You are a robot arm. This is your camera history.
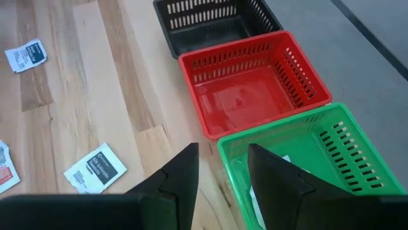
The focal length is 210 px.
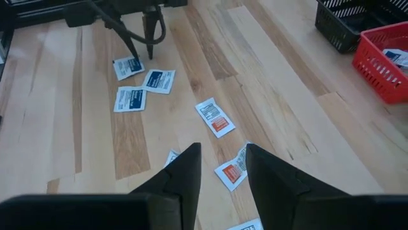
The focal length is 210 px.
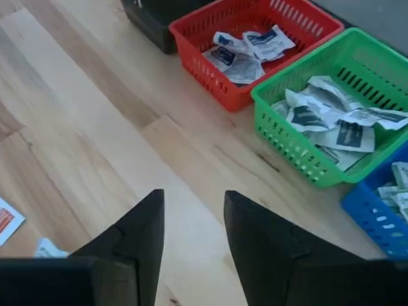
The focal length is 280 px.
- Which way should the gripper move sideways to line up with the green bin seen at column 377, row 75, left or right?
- right
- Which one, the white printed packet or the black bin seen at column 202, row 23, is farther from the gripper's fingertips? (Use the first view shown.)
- the black bin
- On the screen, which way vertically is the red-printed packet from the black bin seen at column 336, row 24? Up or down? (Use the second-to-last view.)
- down
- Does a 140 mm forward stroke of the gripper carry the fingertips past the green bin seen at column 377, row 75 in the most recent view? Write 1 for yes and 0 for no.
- 0
